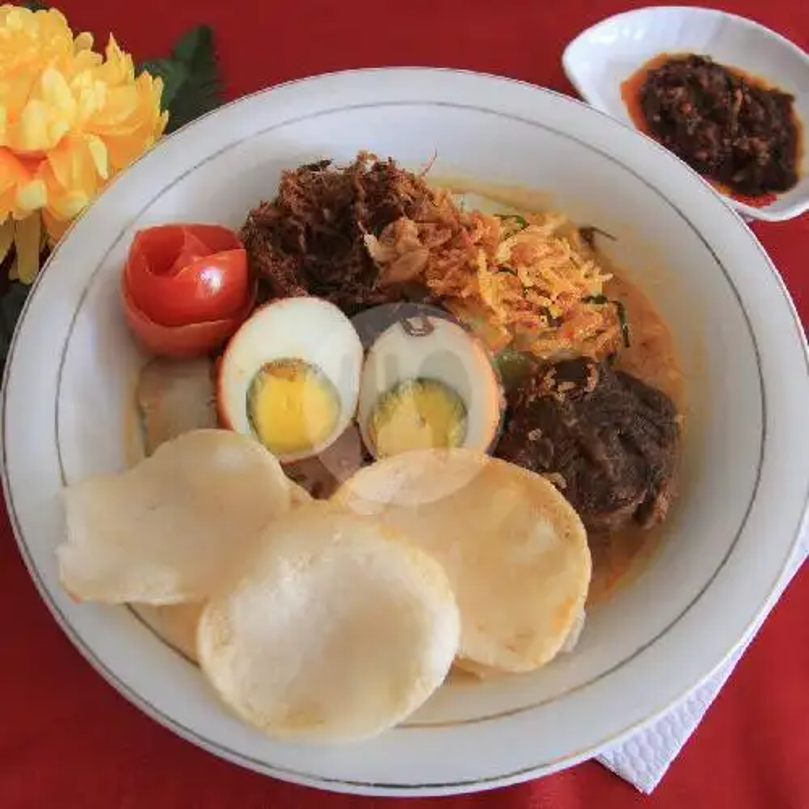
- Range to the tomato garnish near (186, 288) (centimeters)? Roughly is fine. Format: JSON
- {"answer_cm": 44}
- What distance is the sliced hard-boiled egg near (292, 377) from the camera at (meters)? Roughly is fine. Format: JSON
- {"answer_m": 0.45}
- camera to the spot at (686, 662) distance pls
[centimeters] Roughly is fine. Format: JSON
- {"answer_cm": 40}
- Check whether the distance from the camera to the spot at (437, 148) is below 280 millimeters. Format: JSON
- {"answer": false}
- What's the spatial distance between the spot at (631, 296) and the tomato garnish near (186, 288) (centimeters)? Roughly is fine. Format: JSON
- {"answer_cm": 15}
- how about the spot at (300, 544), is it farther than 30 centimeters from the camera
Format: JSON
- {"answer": true}
